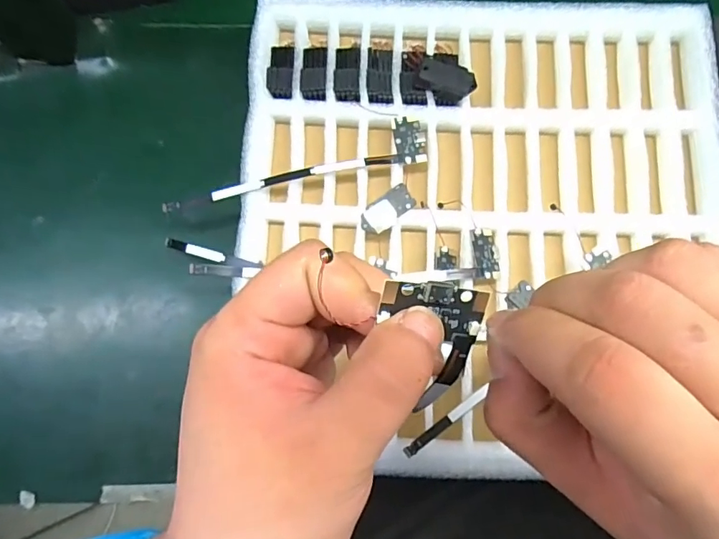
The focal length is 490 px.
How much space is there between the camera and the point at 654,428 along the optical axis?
0.365 ft

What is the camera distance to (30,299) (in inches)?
16.00

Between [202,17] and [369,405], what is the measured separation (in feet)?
1.439

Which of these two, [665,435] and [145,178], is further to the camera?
[145,178]

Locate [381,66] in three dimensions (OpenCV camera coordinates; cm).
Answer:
(1.7, -15.1, 36.3)

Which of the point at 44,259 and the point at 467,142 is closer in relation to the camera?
the point at 467,142

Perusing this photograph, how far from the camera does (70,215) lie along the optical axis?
0.417m

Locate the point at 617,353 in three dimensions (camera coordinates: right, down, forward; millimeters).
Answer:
(64, 21, 118)

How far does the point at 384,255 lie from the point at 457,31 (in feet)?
0.607

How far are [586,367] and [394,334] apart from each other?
54mm

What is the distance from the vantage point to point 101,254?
0.411m

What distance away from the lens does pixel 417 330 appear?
14.9cm

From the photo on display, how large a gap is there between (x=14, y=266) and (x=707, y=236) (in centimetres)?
53.3

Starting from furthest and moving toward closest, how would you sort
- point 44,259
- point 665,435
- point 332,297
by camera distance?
point 44,259 → point 332,297 → point 665,435

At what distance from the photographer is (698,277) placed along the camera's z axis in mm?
130

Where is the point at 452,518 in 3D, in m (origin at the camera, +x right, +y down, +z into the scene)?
(0.054, 0.145, 0.282)

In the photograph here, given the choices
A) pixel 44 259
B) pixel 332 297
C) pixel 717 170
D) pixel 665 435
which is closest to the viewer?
pixel 665 435

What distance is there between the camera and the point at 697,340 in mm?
116

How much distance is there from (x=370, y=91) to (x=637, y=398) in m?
0.300

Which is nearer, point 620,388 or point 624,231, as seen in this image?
point 620,388

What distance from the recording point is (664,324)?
0.390 ft

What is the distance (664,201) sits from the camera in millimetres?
349

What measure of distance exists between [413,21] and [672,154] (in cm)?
21.5
